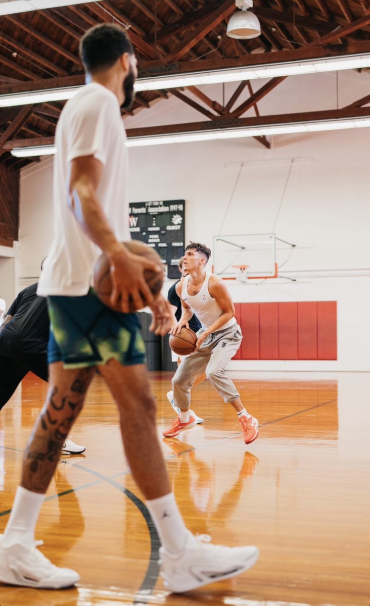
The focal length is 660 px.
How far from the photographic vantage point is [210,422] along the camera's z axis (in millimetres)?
6996

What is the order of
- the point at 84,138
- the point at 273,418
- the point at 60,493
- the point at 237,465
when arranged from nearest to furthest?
the point at 84,138, the point at 60,493, the point at 237,465, the point at 273,418

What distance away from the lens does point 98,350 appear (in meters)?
2.05

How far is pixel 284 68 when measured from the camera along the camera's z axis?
36.5 ft

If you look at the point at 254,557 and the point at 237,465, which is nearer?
the point at 254,557

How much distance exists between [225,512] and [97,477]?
114 centimetres

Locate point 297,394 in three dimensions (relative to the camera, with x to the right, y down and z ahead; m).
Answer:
(1.81, 1.48, 10.68)

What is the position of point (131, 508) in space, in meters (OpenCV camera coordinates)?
(-0.27, 1.03, 3.30)

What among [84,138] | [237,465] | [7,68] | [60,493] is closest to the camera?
[84,138]

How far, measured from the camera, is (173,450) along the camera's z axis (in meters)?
5.18

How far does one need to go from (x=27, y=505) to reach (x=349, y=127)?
13.7 meters

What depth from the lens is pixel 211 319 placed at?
229 inches

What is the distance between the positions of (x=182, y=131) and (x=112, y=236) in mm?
13751

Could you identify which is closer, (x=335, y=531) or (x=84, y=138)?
(x=84, y=138)

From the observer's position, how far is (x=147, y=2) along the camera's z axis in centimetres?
1374

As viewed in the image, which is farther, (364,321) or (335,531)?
(364,321)

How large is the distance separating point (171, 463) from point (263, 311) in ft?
43.4

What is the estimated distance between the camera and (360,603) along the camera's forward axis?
201cm

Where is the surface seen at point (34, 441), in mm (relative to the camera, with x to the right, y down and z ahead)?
(-491, 452, 2160)

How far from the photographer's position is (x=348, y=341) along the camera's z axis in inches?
671

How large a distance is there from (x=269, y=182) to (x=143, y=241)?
148 inches

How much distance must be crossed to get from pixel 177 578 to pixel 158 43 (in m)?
14.6

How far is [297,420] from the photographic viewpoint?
7.06 m
